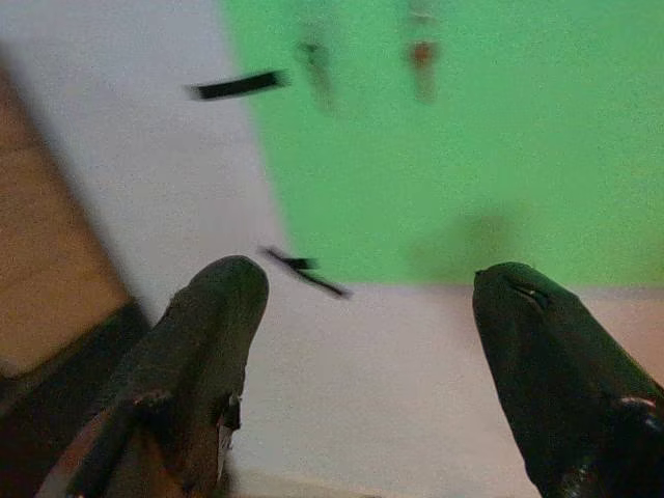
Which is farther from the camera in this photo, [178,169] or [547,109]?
[178,169]

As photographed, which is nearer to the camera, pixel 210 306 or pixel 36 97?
pixel 210 306

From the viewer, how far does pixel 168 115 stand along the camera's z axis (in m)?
0.408

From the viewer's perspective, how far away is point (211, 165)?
42.4 centimetres

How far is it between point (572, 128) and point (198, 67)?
0.309 meters

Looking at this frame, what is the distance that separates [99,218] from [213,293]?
530 millimetres

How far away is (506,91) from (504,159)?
0.052 meters

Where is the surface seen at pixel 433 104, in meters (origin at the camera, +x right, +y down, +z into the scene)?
(0.076, -0.114, 0.325)

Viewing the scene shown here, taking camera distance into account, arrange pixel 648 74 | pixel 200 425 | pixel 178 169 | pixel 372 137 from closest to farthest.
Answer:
1. pixel 200 425
2. pixel 648 74
3. pixel 372 137
4. pixel 178 169

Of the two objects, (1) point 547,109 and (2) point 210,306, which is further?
(1) point 547,109

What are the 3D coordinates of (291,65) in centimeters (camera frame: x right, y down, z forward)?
(-3.6, -15.2, 34.1)

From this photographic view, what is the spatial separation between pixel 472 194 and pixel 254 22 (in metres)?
0.226

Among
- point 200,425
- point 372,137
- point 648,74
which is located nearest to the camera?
point 200,425

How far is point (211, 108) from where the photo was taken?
1.272 ft

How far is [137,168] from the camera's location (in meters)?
0.463

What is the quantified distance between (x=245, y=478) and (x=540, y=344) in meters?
0.866

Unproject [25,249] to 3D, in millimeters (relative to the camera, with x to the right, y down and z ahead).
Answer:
(-323, -3, 436)

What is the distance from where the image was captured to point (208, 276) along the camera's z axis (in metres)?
0.089

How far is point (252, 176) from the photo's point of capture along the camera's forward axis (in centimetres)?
41.5

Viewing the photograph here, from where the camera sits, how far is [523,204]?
347 mm

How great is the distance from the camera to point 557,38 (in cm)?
27.8

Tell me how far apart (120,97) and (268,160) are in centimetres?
16.6

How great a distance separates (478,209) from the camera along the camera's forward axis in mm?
361
